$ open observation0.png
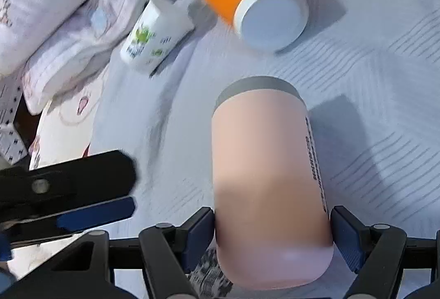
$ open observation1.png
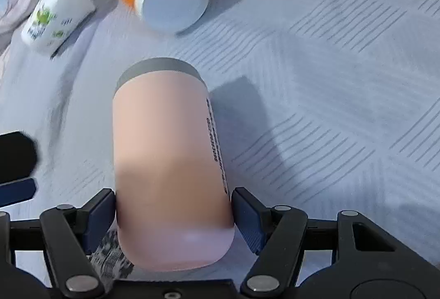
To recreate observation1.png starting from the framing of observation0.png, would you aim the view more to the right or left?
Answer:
right
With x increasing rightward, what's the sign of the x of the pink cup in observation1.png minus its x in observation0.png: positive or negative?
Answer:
negative
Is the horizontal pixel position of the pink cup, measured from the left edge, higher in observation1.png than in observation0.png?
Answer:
no
